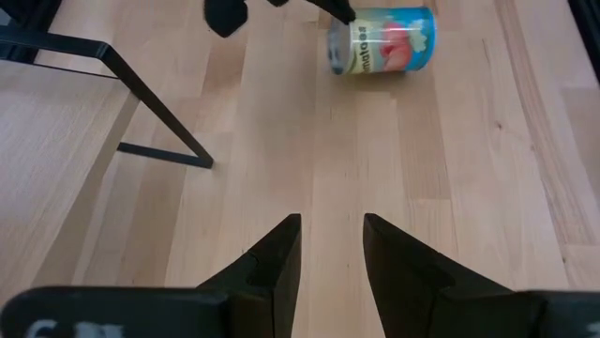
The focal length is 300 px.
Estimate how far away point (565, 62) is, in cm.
36.2
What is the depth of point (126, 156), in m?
0.348
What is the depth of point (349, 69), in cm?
32.5
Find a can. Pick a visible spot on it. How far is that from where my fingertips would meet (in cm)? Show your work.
Where the fingertips would meet: pixel (330, 225), depth ≈ 11.0 cm
Can: pixel (386, 41), depth ≈ 31.1 cm
Forward = object depth − fingertip depth = 31.1 − 11.0 = 20.1 cm
Right of the fingertips ≈ 7.7 cm
Down from the fingertips ≈ -15.3 cm
Distance = √(forward² + right² + down²) = √(20.1² + 7.7² + (-15.3)²) = 26.4 cm
